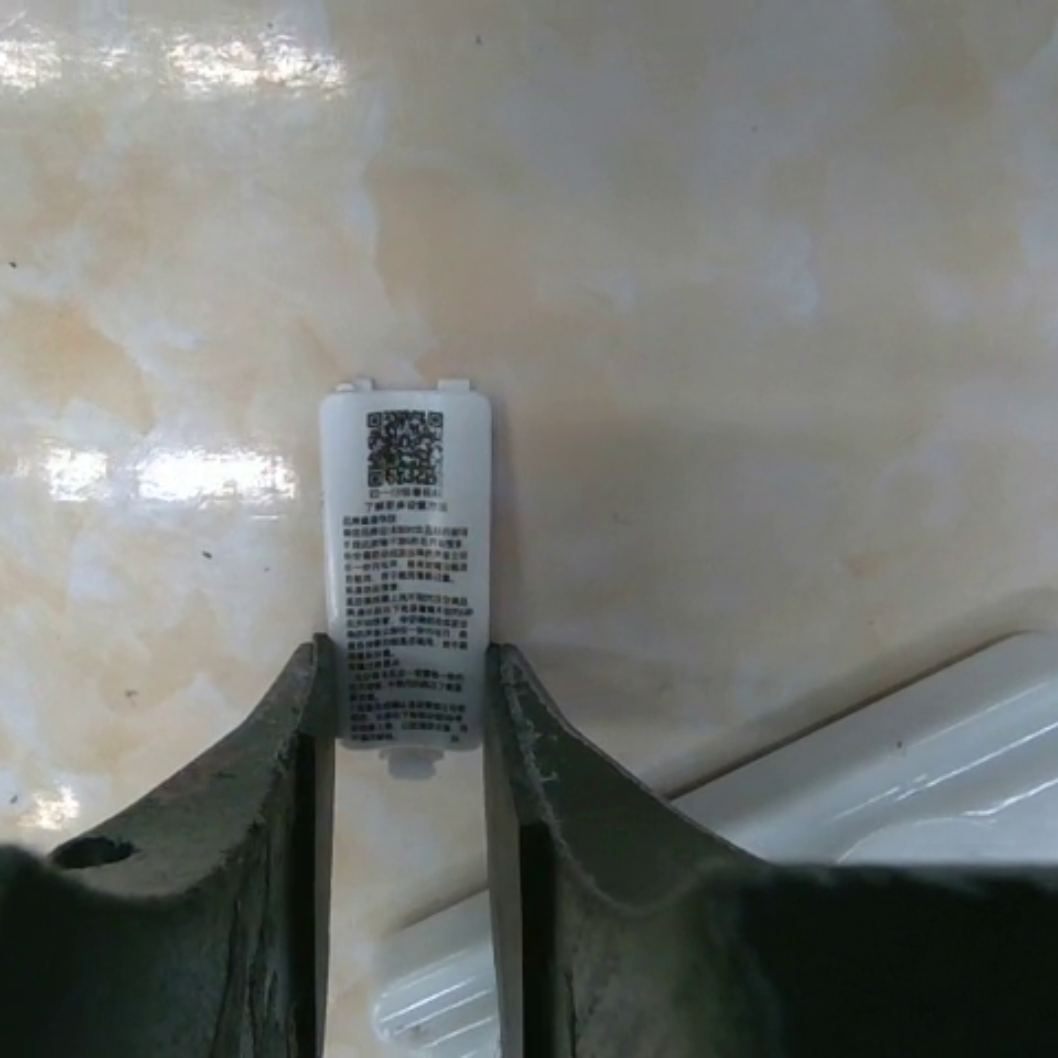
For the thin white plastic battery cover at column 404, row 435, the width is 0.024 meters.
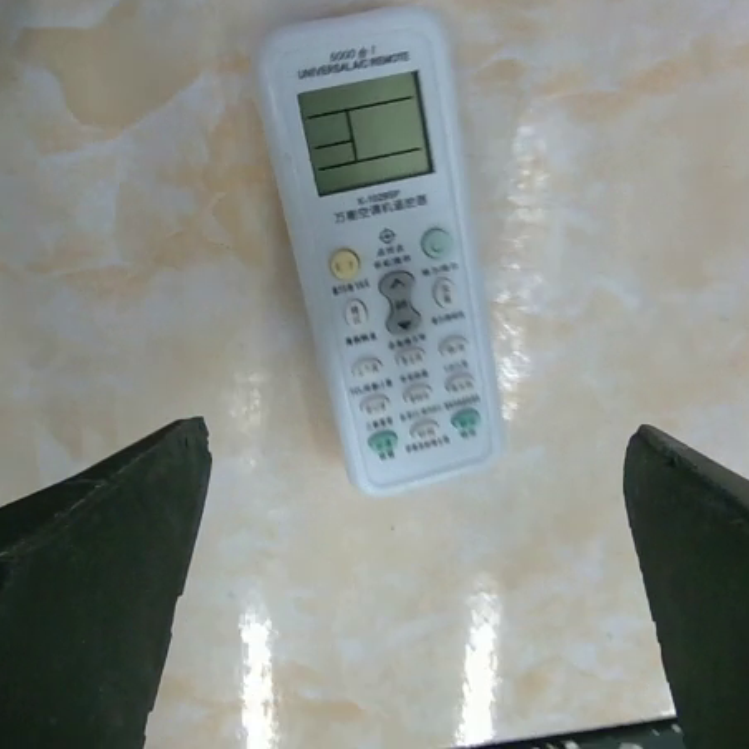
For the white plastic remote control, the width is 0.047 meters.
